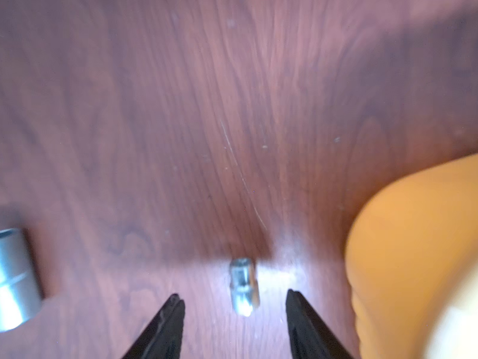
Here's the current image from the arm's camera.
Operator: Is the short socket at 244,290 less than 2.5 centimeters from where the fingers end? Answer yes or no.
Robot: yes
